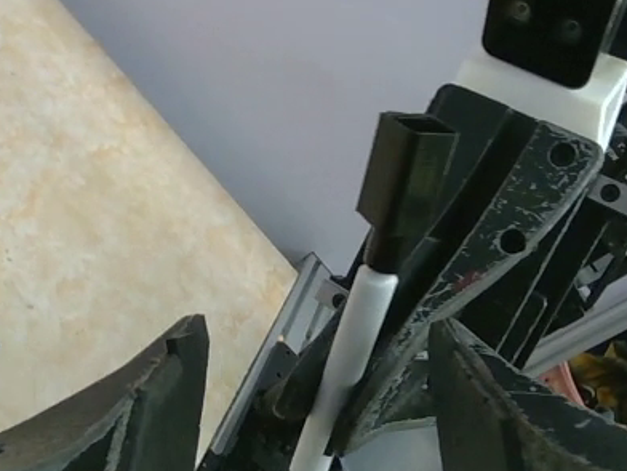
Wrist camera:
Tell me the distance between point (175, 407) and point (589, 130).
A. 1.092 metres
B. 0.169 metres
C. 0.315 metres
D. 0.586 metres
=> B
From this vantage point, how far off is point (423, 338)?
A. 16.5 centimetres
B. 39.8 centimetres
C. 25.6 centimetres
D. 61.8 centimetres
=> A
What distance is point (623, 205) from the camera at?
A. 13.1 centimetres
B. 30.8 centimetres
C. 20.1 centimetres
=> C
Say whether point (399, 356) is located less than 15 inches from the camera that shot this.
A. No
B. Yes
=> B
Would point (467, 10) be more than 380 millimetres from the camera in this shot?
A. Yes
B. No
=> A
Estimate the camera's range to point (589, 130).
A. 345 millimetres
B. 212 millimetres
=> B
